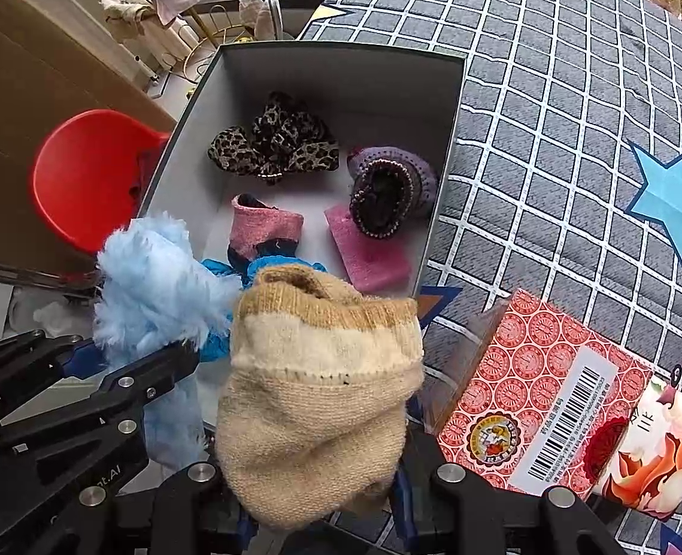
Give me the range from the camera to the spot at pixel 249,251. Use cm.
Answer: 27 cm
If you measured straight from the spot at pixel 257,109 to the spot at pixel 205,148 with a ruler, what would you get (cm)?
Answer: 8 cm
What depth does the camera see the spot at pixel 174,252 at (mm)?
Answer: 148 mm
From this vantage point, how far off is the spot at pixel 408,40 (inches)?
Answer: 13 in
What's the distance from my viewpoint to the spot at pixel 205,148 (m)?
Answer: 0.29 m
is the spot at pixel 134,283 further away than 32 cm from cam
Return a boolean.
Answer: false
